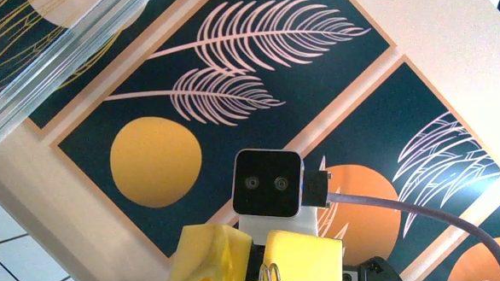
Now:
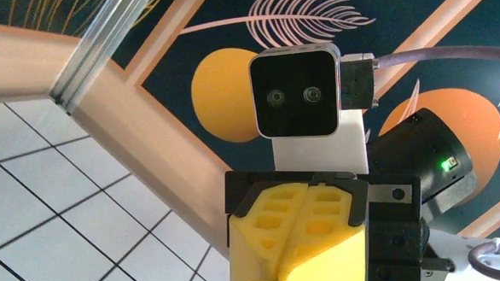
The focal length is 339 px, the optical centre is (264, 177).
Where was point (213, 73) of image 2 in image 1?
[134, 138]
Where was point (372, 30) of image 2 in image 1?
[283, 110]
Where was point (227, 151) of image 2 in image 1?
[142, 216]
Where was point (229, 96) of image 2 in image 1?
[148, 161]
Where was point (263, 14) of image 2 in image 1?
[186, 89]
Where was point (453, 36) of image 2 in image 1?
[350, 121]
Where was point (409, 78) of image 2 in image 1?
[316, 153]
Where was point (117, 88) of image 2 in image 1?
[30, 146]
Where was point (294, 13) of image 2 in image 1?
[214, 91]
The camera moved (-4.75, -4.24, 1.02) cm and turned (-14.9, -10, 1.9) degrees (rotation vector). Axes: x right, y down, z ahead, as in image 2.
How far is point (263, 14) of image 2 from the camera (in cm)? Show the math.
Same point in image 1: (186, 89)
Lens distortion: small
Without the rotation = (186, 89) rotated by (14.9, 10, -1.9) degrees = (237, -9)
Shift in x = 237 - 263 = -26 px
Pixels from centre = 237 - 264 = -27 px
Depth = (focal length * move right - pixels from centre * move ahead) / shift = (339 * (-4.75) - (-27) * 1.02) / (-26) = (-1610.25 - (-27.54)) / (-26) = -1582.71 / (-26) = 60.9 cm
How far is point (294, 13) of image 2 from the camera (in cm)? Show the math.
Same point in image 1: (214, 91)
Lens distortion: small
Without the rotation = (214, 91) rotated by (14.9, 10, -1.9) degrees = (267, -9)
Shift in x = 267 - 294 = -27 px
Pixels from centre = 267 - 264 = 3 px
Depth = (focal length * move right - pixels from centre * move ahead) / shift = (339 * (-4.75) - 3 * 1.02) / (-27) = (-1610.25 - 3.06) / (-27) = -1613.31 / (-27) = 59.8 cm
